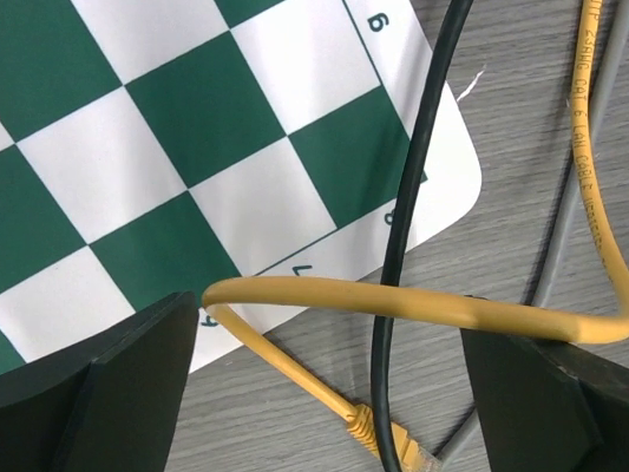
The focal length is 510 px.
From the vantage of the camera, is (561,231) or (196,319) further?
(561,231)

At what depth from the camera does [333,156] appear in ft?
0.573

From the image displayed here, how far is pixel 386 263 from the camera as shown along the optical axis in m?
0.172

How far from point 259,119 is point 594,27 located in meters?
0.120

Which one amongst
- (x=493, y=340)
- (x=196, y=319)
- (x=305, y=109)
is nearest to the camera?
(x=493, y=340)

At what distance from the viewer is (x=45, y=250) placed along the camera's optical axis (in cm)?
16.7

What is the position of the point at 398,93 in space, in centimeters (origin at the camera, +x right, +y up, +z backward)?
(2.9, 4.8, -17.3)

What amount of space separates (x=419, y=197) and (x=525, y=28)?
7.0cm

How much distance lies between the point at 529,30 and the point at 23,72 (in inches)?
6.53

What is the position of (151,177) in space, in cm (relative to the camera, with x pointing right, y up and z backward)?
(-5.2, 1.9, -16.7)

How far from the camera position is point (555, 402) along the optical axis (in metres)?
0.082

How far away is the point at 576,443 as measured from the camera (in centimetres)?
7.4

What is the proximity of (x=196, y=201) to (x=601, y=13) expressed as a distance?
0.158 metres

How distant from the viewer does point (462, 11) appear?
15.8cm

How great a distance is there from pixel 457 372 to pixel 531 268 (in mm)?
51

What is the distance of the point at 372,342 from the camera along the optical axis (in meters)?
0.177

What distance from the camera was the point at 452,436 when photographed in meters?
0.210

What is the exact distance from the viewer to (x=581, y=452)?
73mm

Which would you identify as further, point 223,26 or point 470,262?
point 470,262

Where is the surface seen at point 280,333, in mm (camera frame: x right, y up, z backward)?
(-12, -36, -187)

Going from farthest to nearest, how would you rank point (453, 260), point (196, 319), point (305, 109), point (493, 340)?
point (453, 260)
point (305, 109)
point (196, 319)
point (493, 340)

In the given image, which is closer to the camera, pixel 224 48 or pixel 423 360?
pixel 224 48

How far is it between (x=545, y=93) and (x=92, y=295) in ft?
0.572
